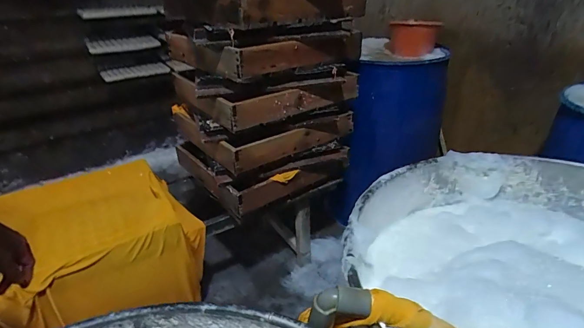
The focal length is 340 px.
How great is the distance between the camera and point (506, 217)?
0.875 meters

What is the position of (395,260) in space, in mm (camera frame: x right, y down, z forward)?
(233, 219, 779)

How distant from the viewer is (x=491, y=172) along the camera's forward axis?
0.930 meters

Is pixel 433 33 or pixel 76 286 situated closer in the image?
pixel 76 286

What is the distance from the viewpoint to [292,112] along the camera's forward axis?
1.193 meters

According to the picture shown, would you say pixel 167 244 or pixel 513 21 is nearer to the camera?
pixel 167 244

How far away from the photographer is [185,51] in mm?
1229

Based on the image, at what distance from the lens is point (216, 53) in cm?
107.6

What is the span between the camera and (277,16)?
3.517 ft

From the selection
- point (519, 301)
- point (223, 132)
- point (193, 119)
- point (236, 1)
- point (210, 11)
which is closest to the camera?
point (519, 301)

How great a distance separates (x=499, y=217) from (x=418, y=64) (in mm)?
808

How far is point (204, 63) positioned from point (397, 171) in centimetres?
71.0

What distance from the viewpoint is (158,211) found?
1246mm

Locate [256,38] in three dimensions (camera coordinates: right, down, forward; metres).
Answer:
(-0.105, -0.371, 1.020)

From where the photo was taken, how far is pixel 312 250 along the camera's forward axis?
1.759m

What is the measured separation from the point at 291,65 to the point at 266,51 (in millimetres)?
103

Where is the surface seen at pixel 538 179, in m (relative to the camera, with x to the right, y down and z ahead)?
(0.646, 0.042, 0.903)

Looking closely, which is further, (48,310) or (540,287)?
(48,310)

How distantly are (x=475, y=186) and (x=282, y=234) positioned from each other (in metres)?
1.047

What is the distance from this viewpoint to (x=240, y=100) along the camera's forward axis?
1081 mm

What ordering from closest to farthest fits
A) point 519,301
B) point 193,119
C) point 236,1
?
1. point 519,301
2. point 236,1
3. point 193,119

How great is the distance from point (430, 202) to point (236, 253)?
1.158 metres

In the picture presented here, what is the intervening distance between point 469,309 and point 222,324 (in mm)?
419
